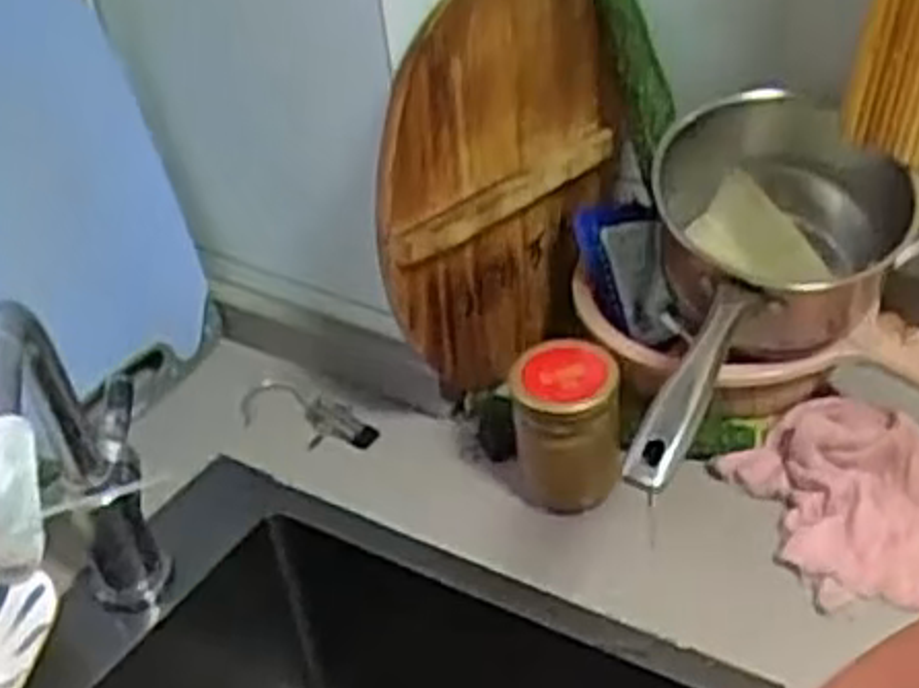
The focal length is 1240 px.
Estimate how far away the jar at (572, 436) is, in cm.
83.9
